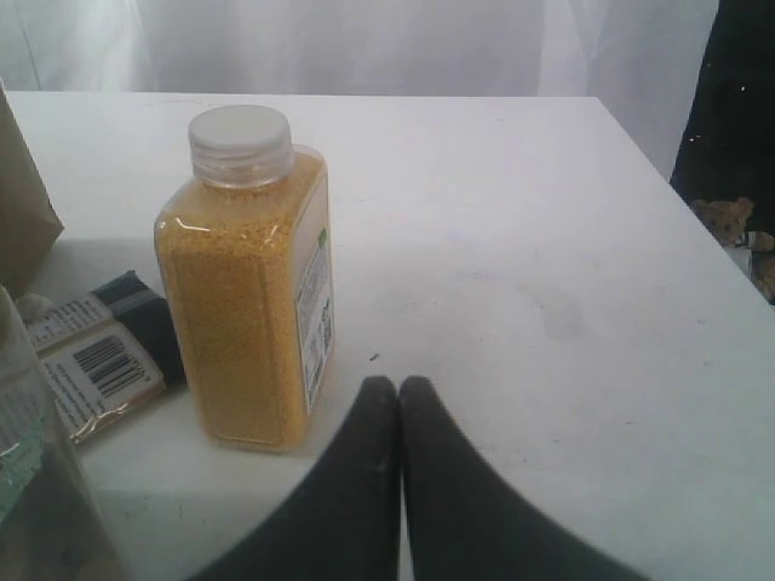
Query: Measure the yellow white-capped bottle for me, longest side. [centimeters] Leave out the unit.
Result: 16.6
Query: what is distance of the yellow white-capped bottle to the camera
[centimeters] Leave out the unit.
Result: 24.3
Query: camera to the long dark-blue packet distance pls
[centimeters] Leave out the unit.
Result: 32.2
